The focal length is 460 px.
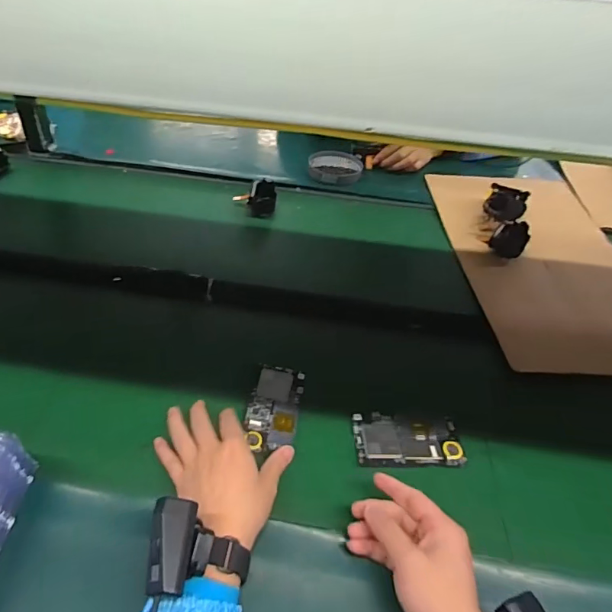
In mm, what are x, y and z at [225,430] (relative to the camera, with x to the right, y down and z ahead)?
(-91, 135, 499)

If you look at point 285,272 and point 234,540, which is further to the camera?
point 285,272

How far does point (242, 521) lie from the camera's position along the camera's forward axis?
0.413 meters

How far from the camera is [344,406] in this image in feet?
2.244

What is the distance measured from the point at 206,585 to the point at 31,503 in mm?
222

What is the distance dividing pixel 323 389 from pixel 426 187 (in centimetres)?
52.2

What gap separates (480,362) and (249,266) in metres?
0.415

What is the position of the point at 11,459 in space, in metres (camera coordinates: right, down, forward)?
(-0.284, 0.147, 0.413)

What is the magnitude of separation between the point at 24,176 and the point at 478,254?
2.949 feet

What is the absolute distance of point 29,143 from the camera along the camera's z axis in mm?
883

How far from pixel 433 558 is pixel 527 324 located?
48.2 cm

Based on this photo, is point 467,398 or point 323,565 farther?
point 467,398

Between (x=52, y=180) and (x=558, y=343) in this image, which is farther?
(x=52, y=180)

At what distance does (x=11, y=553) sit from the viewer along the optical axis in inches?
16.39

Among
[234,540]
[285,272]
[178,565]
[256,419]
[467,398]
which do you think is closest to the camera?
[178,565]

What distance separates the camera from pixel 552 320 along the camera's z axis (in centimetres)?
74.9

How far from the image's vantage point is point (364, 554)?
0.447m

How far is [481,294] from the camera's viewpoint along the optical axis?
2.740ft

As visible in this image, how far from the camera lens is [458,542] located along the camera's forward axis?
41.4cm

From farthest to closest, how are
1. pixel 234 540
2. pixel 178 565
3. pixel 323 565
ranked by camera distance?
pixel 323 565, pixel 234 540, pixel 178 565

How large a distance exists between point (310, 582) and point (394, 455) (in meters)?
0.166

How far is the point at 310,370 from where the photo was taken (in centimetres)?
68.5

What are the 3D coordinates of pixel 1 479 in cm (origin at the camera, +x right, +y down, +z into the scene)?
(-28.7, 16.3, 40.3)
